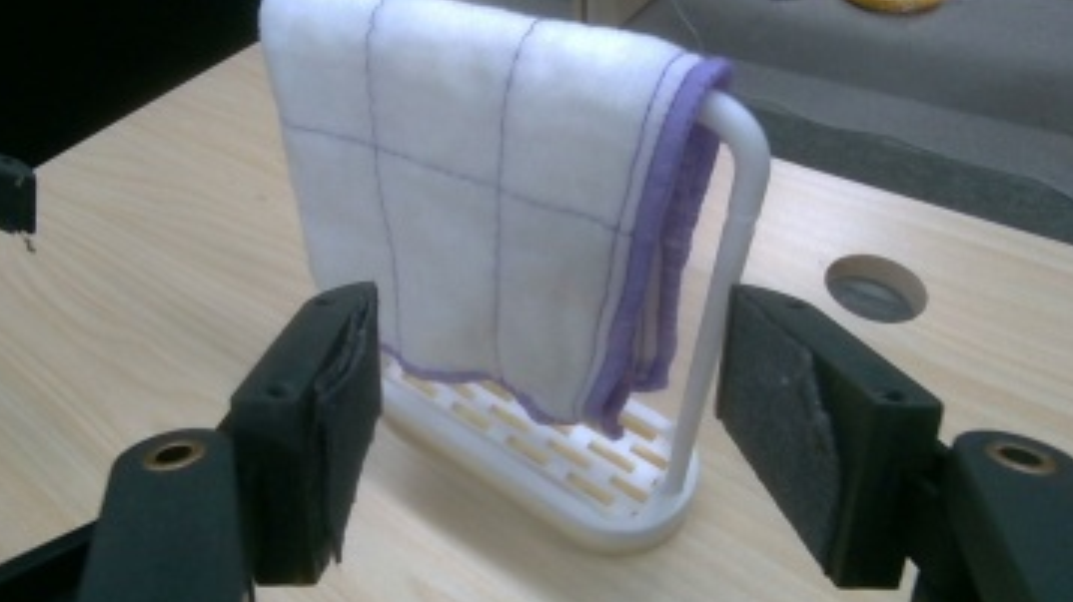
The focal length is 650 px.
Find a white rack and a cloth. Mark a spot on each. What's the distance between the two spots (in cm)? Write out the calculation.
White rack: at (609, 486), depth: about 27.2 cm
Cloth: at (502, 154), depth: about 16.7 cm
Difference across the image: about 12.7 cm
Depth difference = 27.2 - 16.7 = 10.5 cm
Distance = sqrt(difference across the image^2 + depth difference^2) = sqrt(12.7^2 + 10.5^2) = 16.5 cm
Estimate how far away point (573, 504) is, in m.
0.25
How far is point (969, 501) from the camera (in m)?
0.06
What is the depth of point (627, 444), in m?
0.28
